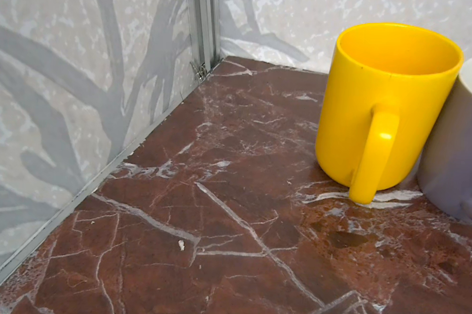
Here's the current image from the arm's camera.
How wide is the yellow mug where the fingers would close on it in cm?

8

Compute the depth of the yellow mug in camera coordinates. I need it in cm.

19

